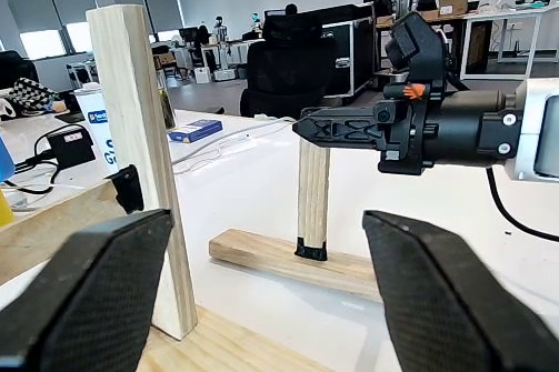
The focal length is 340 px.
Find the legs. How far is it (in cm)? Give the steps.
Location: (147, 161)
Edge pixels: (114, 5), (178, 338)
Size in the image = sqrt((178 - 114)^2 + (338 - 5)^2) = 339 px
Physical size ≈ 20.8 cm
Depth = focal length * physical size / size in the image = 340 * 20.8 / 339 = 20.9 cm
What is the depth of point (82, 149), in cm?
72.7
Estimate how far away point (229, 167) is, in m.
0.590
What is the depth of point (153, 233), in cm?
8.5
